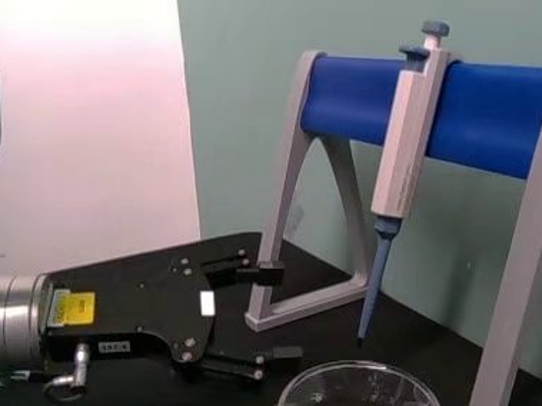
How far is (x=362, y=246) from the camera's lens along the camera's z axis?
2.068 feet

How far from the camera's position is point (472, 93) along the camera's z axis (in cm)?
37.1

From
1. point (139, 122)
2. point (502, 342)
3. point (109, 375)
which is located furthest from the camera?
point (139, 122)

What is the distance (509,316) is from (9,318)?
0.288m

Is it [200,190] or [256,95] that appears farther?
[200,190]

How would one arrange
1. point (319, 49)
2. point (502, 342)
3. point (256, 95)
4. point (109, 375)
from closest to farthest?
point (502, 342) < point (109, 375) < point (319, 49) < point (256, 95)

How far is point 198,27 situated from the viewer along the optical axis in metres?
0.973

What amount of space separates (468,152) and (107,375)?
36.0 cm

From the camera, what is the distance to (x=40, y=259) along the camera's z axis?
1.026m

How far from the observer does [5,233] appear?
0.991 metres

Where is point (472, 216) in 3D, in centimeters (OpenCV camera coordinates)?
(19.0, 1.2, 51.4)

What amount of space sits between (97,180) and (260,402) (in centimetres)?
67.8

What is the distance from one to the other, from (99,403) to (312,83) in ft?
1.101

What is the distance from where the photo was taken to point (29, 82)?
3.104 feet

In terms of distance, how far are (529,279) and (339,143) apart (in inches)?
11.29

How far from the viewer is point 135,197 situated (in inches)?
41.90

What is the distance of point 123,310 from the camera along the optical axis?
1.119ft

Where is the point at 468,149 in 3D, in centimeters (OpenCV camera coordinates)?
(13.2, -3.6, 37.0)

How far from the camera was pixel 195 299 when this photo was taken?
353 mm

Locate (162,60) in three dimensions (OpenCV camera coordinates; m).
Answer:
(-0.186, -0.246, 1.022)

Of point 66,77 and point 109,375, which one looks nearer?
point 109,375

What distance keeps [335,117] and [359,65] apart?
50 mm

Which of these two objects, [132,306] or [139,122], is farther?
[139,122]
